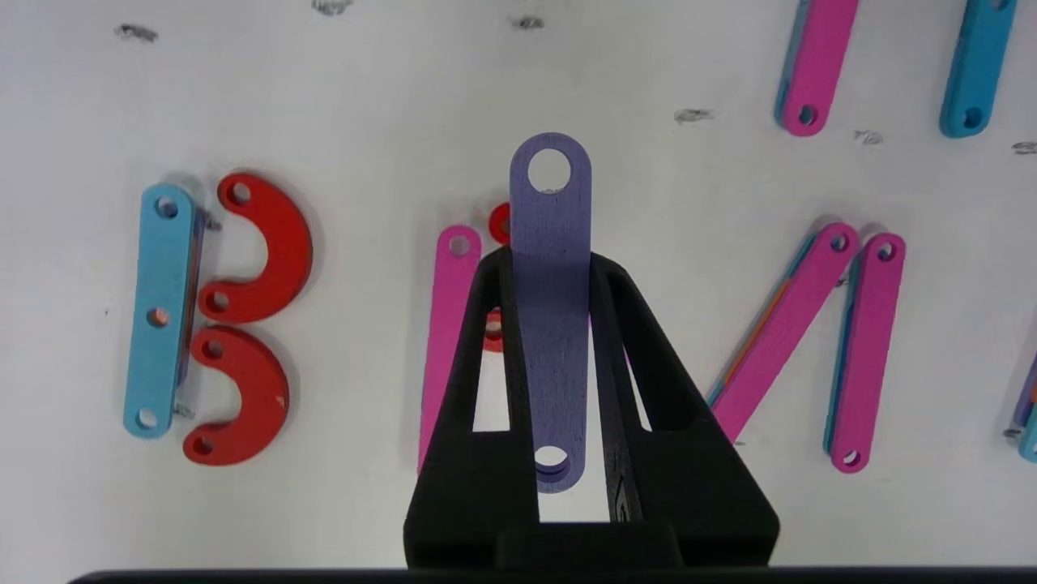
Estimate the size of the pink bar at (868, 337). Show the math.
Actual size ≈ 12.8 cm
Opposite edges: (846, 472), (886, 233)
Size in the image = sqrt((886 - 846)^2 + (472 - 233)^2) = 242 px
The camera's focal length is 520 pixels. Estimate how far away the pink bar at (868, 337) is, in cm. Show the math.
Distance from the camera = focal length * actual size / size in the image = 520 * 12.8 / 242 = 27.5 cm
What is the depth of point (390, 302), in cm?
24.8
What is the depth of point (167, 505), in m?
0.263
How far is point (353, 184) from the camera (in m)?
0.234
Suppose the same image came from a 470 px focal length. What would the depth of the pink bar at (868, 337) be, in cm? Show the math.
Distance from the camera = focal length * actual size / size in the image = 470 * 12.8 / 242 = 24.9 cm
